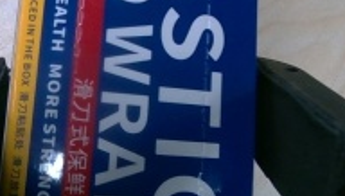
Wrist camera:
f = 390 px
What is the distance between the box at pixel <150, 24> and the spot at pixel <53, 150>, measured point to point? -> 28 mm
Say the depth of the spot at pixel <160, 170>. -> 69 mm
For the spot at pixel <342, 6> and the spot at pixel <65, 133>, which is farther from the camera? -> The spot at pixel <342, 6>
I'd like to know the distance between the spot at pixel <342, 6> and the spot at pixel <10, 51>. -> 126 mm
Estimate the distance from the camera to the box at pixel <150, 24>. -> 71 mm
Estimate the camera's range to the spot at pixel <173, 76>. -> 72 mm
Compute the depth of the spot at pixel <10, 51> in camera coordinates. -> 119 mm
